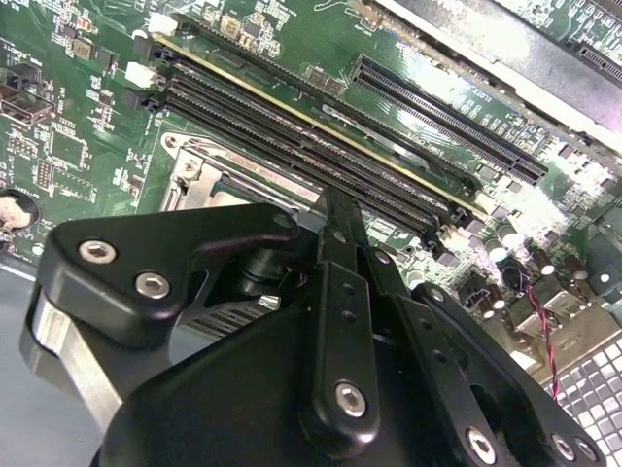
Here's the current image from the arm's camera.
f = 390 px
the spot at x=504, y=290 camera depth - 20 cm
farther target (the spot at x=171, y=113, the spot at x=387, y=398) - The spot at x=171, y=113
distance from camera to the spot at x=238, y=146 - 17 cm
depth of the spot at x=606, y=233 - 18 cm
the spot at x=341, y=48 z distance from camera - 15 cm
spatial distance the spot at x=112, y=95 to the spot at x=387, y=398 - 17 cm
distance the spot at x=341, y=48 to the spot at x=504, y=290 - 15 cm
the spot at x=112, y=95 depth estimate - 17 cm
